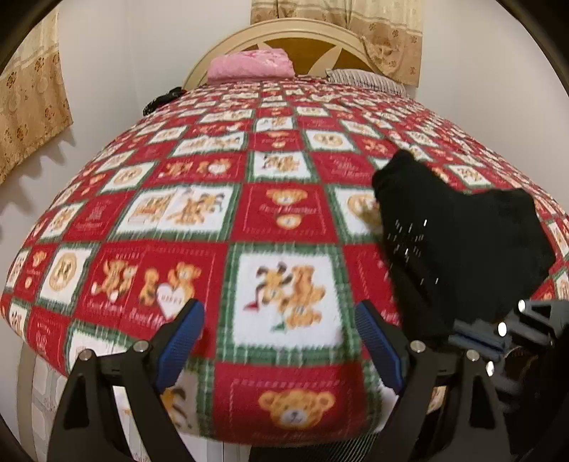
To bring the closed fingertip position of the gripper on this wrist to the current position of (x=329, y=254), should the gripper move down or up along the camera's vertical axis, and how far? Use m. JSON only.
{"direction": "up", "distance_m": 0.025}

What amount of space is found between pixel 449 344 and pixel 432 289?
0.143 feet

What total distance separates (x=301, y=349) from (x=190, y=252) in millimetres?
122

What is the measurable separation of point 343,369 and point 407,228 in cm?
11.6

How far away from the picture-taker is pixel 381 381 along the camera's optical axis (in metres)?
0.110

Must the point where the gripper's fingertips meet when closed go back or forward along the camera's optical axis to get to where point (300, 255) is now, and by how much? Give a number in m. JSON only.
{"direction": "forward", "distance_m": 0.045}

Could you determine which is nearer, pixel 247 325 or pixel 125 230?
pixel 247 325

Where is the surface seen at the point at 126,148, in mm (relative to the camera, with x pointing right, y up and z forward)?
(-366, 226, 393)

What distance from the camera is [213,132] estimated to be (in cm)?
39.0

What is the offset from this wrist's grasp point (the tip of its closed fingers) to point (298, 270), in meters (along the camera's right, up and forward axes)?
(0.016, 0.013, 0.036)

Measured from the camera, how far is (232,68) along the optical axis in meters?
1.035

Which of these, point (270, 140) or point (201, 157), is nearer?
point (201, 157)

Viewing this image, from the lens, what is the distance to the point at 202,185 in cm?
25.2

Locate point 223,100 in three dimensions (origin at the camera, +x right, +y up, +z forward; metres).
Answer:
(-0.201, 0.522, 0.659)

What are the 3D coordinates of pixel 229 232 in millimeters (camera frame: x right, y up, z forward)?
(-44, 9, 195)

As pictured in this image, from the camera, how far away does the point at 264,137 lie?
355mm

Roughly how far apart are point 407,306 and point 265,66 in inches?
58.42

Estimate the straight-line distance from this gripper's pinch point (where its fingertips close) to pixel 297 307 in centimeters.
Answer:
2.4

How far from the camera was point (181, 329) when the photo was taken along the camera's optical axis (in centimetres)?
8.6

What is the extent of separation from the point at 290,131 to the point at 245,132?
0.283 ft

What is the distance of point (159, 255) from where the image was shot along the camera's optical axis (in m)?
0.177

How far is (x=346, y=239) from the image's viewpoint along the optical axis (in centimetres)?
18.8

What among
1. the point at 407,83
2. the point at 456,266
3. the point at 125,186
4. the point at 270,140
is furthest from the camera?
the point at 407,83

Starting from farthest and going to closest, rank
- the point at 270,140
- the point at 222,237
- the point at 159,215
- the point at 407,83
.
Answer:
the point at 407,83 → the point at 270,140 → the point at 159,215 → the point at 222,237

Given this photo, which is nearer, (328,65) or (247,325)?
(247,325)

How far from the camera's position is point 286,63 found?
3.560 ft

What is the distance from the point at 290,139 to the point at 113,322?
0.361 m
